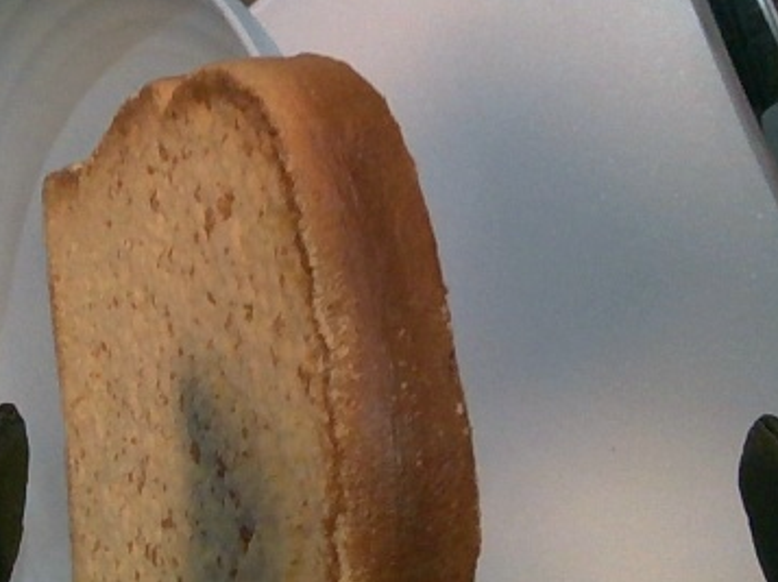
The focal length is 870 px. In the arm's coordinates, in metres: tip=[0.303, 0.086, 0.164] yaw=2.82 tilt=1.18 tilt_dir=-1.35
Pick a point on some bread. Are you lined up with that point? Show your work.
Bread: pixel (249, 410)
Where the gripper would land if lowered vertically: (379, 441)
Gap right in the picture ≈ -0.021 m
Gap up in the picture ≈ 0.006 m
Picture right, in the arm's axes = (cos(yaw), sin(yaw)) = (cos(2.82), sin(2.82)) = (-0.949, 0.316)
Picture up, in the arm's axes = (-sin(yaw), cos(yaw)) = (-0.316, -0.949)
Move = gap right * picture right + gap up * picture up = -0.021 * (-0.949, 0.316) + 0.006 * (-0.316, -0.949) = (0.018, -0.012) m
Goal = tip + move = (0.303, 0.086) + (0.018, -0.012) = (0.321, 0.074) m
Distance to move = sqrt(0.018^2 + (-0.012)^2) = 0.022 m
Lined up (within 0.02 m)? 0.022 >= 0.02, so no
